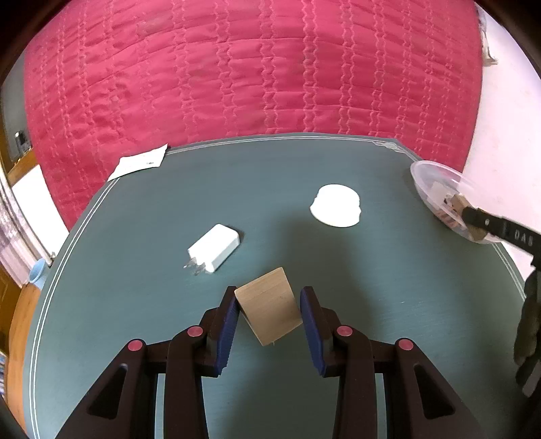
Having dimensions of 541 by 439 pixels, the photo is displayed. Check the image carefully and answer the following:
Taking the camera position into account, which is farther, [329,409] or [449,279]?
[449,279]

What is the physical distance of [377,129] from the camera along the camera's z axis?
0.494m

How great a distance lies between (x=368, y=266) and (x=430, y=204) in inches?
6.49

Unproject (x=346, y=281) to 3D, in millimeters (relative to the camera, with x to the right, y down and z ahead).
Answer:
(70, 42, 184)

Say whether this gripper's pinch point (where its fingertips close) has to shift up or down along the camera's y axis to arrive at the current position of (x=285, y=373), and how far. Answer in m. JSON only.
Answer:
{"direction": "down", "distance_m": 0.065}

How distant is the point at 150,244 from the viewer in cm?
22.2

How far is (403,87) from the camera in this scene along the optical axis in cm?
39.6

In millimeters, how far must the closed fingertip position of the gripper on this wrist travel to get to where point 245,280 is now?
62

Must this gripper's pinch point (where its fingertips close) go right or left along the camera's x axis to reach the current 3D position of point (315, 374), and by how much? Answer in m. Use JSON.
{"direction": "right", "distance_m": 0.032}

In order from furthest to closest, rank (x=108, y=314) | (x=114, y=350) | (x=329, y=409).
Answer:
1. (x=108, y=314)
2. (x=114, y=350)
3. (x=329, y=409)

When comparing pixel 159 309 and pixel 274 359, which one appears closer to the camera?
pixel 274 359

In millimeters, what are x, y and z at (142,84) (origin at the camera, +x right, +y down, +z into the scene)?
(-315, -369, 328)

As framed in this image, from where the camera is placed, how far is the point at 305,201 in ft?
0.891

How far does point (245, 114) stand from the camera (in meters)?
0.438

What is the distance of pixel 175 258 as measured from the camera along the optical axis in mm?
207

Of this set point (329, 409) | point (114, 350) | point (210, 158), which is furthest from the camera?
point (210, 158)

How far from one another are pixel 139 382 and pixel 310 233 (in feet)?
0.690

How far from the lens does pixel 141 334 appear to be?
14.4 cm

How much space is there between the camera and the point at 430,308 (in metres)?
0.153

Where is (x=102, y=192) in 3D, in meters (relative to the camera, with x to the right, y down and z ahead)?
(-0.360, -0.094, 0.327)

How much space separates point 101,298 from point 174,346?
0.185 meters

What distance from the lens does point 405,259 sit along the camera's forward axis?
0.197 metres

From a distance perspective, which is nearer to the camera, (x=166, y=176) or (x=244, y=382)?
(x=244, y=382)

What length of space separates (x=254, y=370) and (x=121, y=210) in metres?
0.312

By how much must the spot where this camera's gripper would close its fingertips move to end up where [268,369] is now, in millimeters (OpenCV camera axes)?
(-2, 62, 0)

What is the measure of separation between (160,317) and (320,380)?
0.469 ft

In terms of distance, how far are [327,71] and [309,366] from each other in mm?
569
